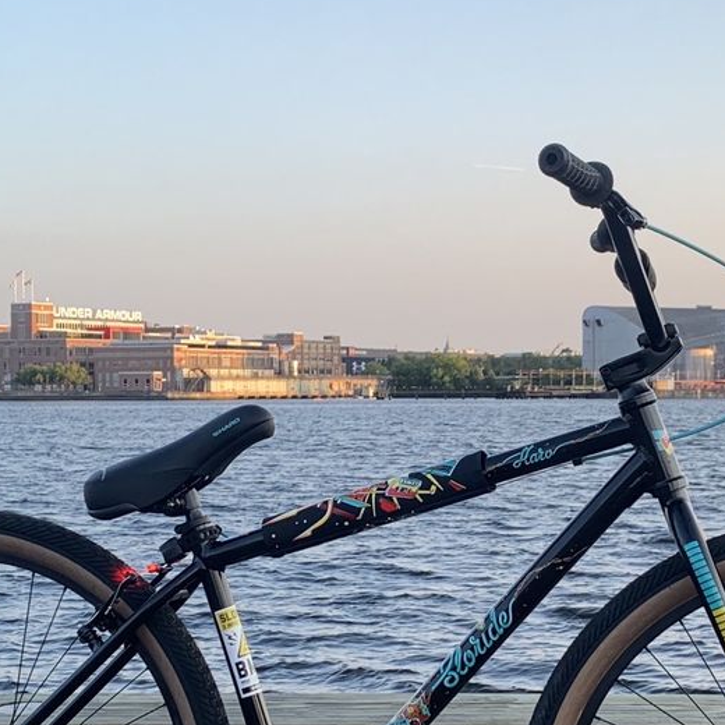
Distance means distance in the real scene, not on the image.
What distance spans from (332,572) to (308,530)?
55.6 feet

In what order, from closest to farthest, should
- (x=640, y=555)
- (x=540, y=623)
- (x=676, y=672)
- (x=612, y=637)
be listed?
(x=612, y=637) < (x=676, y=672) < (x=540, y=623) < (x=640, y=555)

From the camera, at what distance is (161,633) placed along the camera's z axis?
2.72m

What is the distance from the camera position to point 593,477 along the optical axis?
4793cm

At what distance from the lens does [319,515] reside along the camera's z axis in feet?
8.66

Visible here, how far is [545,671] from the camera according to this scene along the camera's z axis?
10.1 metres

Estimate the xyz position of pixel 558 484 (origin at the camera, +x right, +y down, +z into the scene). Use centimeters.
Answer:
(603, 376, 4479)

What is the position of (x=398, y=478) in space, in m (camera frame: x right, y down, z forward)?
(0.06, 0.21, 2.68)

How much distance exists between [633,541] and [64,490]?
18505 millimetres

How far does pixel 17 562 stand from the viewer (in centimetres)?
285

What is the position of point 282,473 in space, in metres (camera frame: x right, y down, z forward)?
(-2.58, 3.60, 47.61)

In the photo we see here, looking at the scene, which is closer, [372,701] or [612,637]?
[612,637]

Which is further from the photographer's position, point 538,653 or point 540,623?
point 540,623

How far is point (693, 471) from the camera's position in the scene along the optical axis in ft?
155

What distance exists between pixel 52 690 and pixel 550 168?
1.37 meters

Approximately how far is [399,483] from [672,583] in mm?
523

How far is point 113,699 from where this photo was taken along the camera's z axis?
9.75 ft

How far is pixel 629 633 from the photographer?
7.92 feet

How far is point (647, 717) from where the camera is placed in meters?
2.85

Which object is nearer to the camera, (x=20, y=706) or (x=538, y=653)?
(x=20, y=706)

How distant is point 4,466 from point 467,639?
50.1 m

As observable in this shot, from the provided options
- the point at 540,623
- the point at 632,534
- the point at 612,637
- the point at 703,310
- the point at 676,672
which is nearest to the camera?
the point at 612,637

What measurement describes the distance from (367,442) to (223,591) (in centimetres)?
6841
